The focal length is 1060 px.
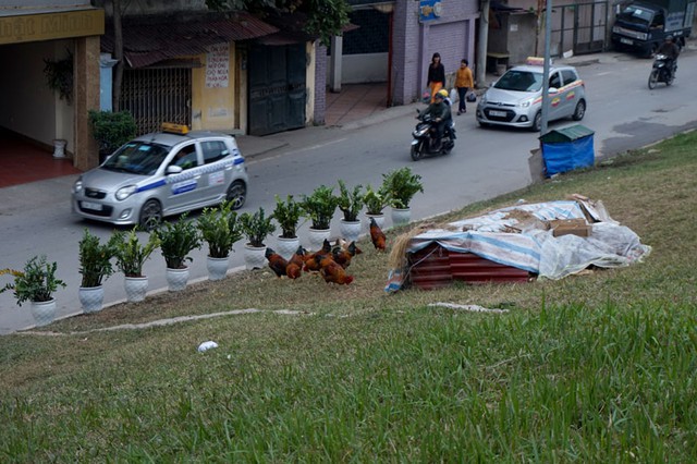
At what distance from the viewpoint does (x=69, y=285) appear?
15445 mm

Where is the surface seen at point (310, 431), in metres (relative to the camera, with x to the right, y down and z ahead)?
(-0.23, 1.20, 6.38)

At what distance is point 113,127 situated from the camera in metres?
22.0

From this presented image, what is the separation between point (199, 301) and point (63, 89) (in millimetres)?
11204

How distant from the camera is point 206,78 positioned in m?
26.0

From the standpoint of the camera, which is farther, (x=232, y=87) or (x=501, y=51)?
(x=501, y=51)

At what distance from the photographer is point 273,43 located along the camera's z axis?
86.0ft

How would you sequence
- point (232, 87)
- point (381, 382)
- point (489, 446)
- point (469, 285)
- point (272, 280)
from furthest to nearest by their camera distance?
point (232, 87)
point (272, 280)
point (469, 285)
point (381, 382)
point (489, 446)

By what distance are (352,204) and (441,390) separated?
9.88 meters

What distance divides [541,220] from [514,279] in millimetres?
1456

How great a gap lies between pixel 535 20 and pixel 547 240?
27465 mm

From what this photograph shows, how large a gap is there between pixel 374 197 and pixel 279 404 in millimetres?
9713

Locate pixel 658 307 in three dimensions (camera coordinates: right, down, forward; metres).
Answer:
(2.40, 0.59, 8.23)

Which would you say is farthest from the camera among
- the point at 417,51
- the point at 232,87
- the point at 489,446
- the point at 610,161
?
the point at 417,51

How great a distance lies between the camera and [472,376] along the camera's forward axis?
7.04 meters

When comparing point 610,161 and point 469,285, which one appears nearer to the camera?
point 469,285

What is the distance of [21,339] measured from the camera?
41.4ft

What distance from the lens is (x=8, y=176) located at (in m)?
22.2

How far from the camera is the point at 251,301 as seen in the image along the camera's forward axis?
1327 cm

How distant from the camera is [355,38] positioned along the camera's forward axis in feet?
114

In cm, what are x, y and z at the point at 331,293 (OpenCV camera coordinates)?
(-21, 78, 1338)

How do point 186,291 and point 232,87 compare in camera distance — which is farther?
point 232,87

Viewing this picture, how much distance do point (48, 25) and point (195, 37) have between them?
406 cm
